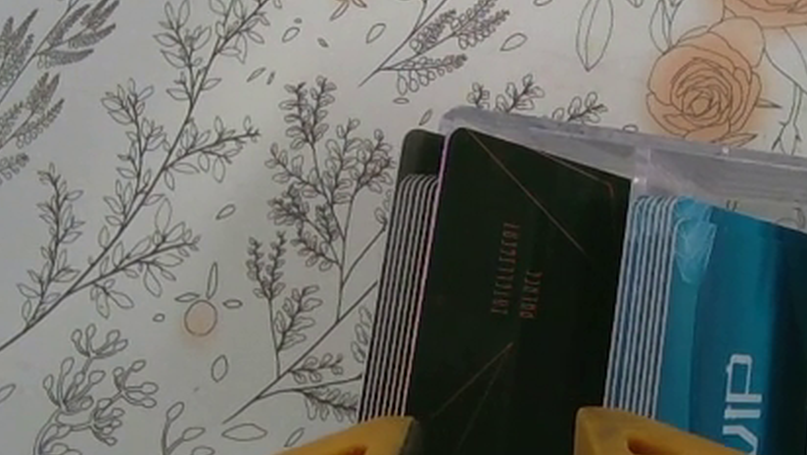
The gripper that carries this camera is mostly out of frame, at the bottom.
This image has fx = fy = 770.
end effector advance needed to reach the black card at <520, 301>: 1.3 inches
